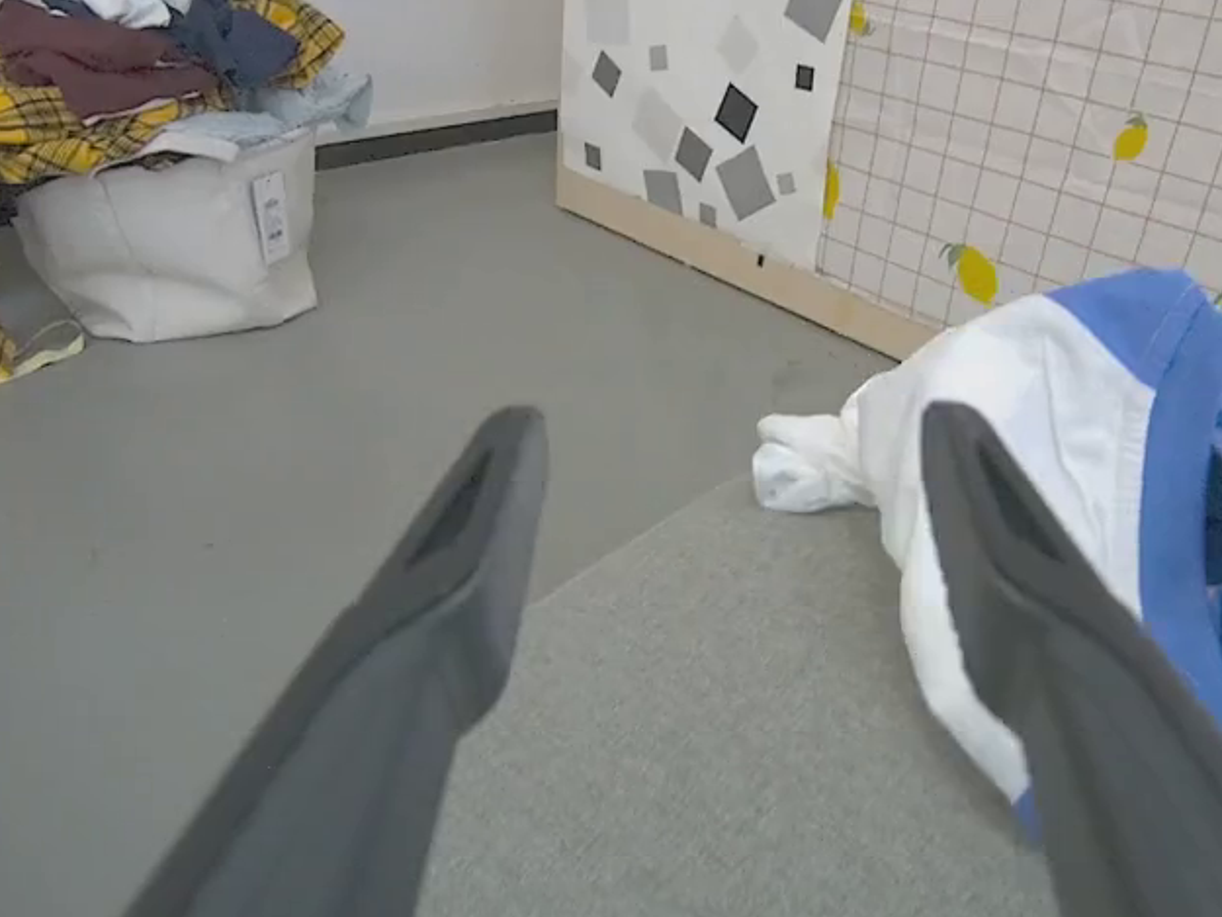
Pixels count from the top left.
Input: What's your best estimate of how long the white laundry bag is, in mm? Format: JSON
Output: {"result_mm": 348}
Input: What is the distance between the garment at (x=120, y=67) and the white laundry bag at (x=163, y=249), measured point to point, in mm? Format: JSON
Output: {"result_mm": 225}
